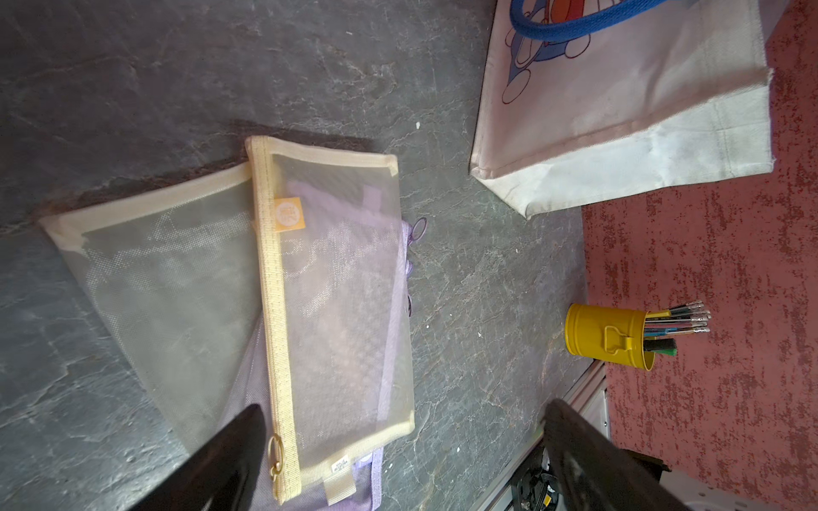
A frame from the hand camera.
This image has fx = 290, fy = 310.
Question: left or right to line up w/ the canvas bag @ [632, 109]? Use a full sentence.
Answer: Measured against the claw, the canvas bag @ [632, 109] lies right.

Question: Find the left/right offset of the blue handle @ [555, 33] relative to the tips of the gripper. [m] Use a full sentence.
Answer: I need to move sideways to line up with the blue handle @ [555, 33], and the move is 0.138 metres to the right.

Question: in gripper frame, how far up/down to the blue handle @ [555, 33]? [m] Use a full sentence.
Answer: The up/down move of the end effector in its own frame that lines it up with the blue handle @ [555, 33] is 0.139 metres up.

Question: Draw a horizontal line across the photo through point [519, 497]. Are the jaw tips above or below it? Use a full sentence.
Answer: In the photo, the jaw tips are above point [519, 497].

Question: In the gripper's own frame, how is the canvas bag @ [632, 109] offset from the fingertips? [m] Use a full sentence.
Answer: In the end effector's frame, the offset from the fingertips to the canvas bag @ [632, 109] is 0.196 metres to the right, 0.080 metres up and 0.211 metres forward.

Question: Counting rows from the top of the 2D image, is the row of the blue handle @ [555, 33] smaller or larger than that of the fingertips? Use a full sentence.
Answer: The row number is smaller for the blue handle @ [555, 33].

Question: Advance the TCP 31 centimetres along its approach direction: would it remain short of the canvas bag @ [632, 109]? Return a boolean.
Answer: False

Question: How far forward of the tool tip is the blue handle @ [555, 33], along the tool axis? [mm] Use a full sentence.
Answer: Along the gripper's pointing direction, the blue handle @ [555, 33] lies ahead of the fingertips by 259 millimetres.

